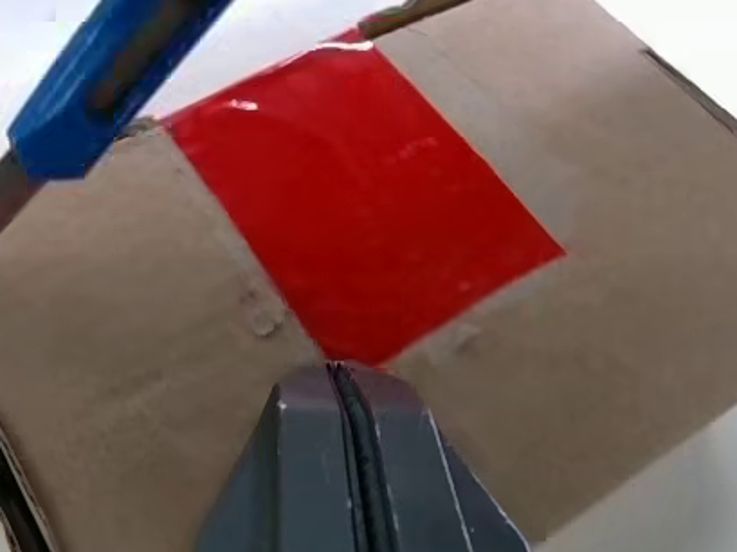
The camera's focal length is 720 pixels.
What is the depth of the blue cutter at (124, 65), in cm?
8.8
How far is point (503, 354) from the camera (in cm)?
10.9
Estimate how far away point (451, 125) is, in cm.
13.4
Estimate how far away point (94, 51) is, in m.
0.092
